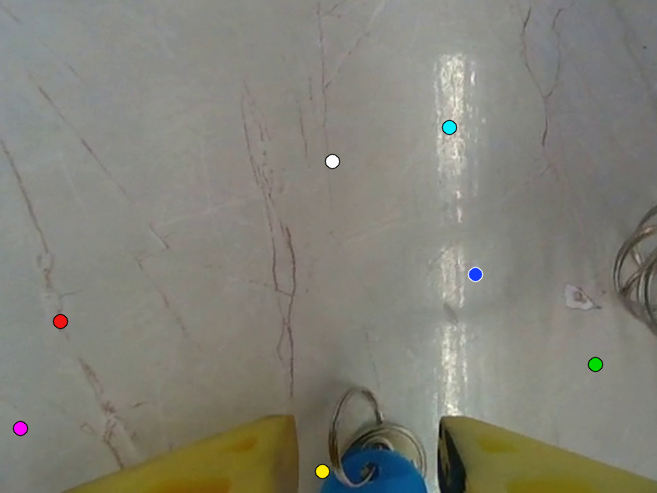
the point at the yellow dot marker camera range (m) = 0.102
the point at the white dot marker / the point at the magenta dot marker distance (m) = 0.069
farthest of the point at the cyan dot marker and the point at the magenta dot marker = point at the cyan dot marker
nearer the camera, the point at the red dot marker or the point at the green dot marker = point at the red dot marker
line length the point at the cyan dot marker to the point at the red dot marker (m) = 0.083
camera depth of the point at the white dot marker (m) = 0.107
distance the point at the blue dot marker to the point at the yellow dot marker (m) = 0.051
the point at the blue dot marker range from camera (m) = 0.116
